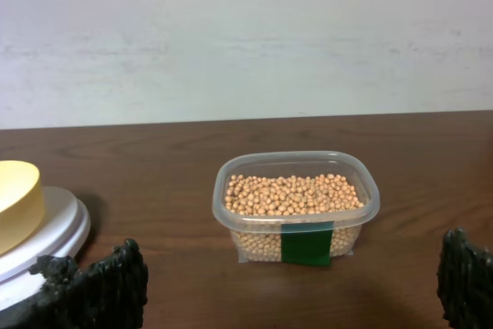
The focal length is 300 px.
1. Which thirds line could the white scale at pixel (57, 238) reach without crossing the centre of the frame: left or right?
left
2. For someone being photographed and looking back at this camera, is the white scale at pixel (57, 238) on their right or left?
right
